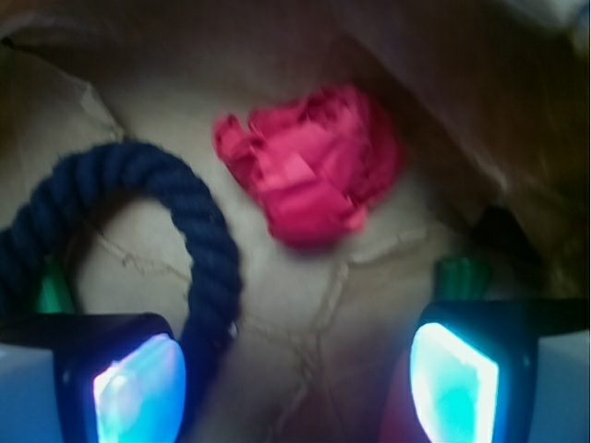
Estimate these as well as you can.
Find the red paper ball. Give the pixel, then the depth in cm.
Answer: (310, 166), 7.5 cm
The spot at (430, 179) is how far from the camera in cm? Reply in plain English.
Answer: Close to 12.0 cm.
